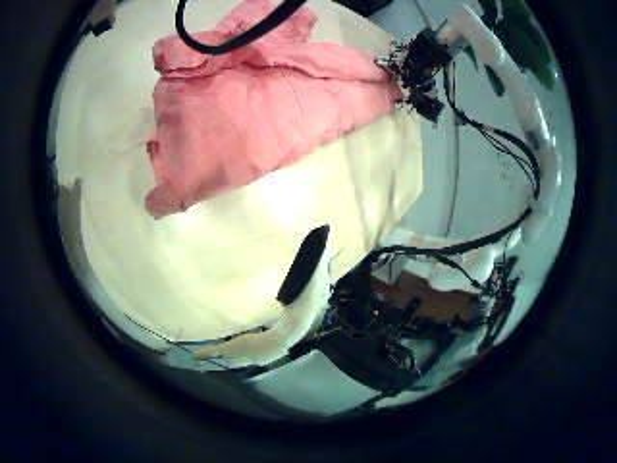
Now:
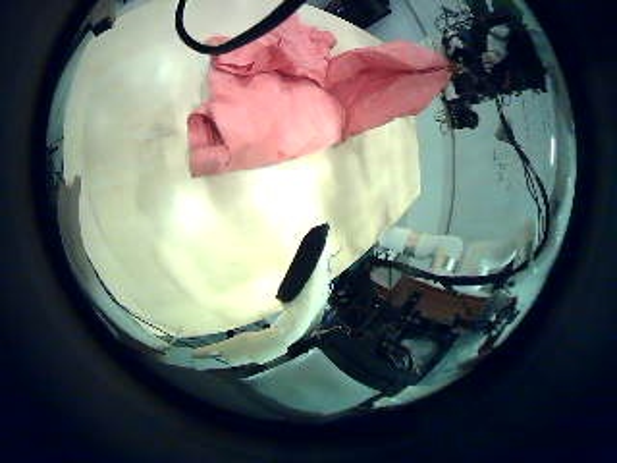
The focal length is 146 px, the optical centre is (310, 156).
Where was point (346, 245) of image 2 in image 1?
[346, 248]
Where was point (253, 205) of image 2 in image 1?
[240, 215]
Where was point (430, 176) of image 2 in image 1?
[431, 171]
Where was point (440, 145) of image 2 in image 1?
[442, 142]
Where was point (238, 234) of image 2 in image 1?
[225, 246]
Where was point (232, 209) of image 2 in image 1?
[217, 220]
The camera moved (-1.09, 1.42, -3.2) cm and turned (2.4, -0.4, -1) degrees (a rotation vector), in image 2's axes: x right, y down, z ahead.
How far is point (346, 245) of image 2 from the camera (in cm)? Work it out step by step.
Same point in image 1: (346, 248)
Lens distortion: too large to triangulate
Depth ≈ 34.2 cm
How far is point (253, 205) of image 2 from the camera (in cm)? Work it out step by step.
Same point in image 1: (240, 215)
Lens distortion: too large to triangulate
Depth ≈ 22.5 cm
